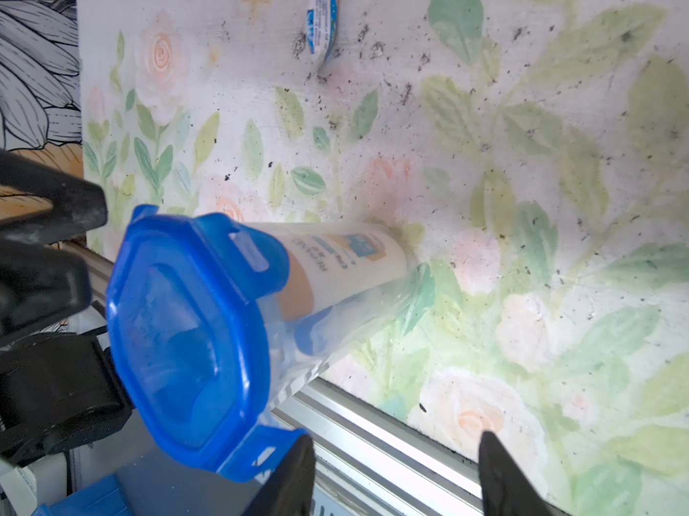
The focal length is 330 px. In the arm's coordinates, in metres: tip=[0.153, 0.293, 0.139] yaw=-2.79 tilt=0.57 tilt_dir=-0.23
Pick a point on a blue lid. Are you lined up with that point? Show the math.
Blue lid: pixel (195, 269)
Where the gripper would land: (495, 311)
Gap right in the picture ≈ -0.070 m
Gap up in the picture ≈ 0.044 m
Picture right, in the arm's axes = (cos(yaw), sin(yaw)) = (cos(-2.79), sin(-2.79)) = (-0.939, -0.344)
Picture up, in the arm's axes = (-sin(yaw), cos(yaw)) = (0.344, -0.939)
Move = gap right × picture right + gap up × picture up = -0.070 × (-0.939, -0.344) + 0.044 × (0.344, -0.939) = (0.081, -0.017) m
New position = tip + move = (0.153, 0.293) + (0.081, -0.017) = (0.234, 0.276) m
Distance to move = √(0.081² + (-0.017)²) = 0.083 m
Lined up (within 0.02 m)? 0.083 ≥ 0.02, so no
